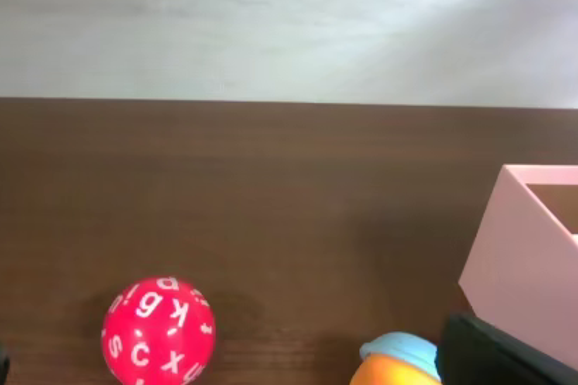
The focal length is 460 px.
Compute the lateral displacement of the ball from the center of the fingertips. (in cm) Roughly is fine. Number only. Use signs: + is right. -3
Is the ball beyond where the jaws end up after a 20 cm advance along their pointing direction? No
